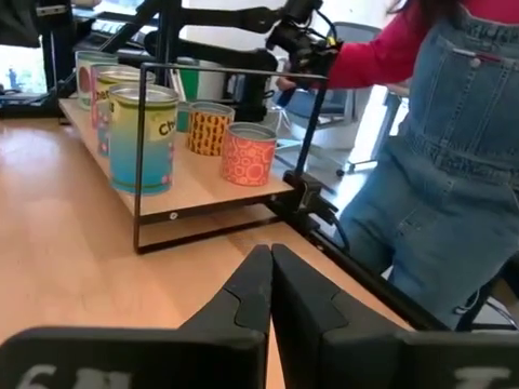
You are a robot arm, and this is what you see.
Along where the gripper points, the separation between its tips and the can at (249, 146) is 30.1 centimeters.
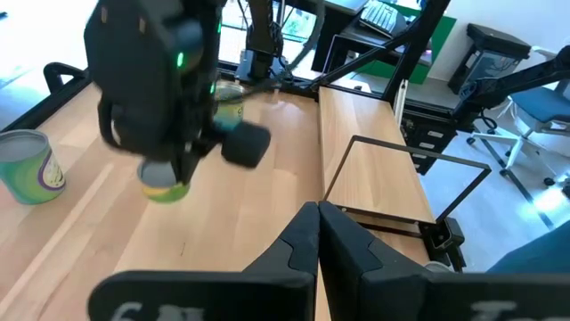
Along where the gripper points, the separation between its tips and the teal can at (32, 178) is 25.3 centimeters.
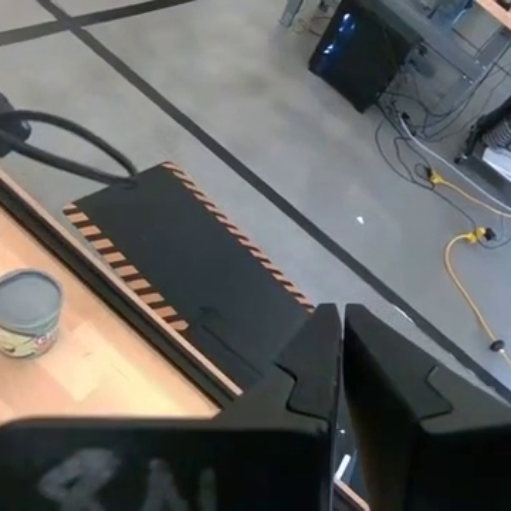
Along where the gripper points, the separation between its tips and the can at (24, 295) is 30.4 centimeters.
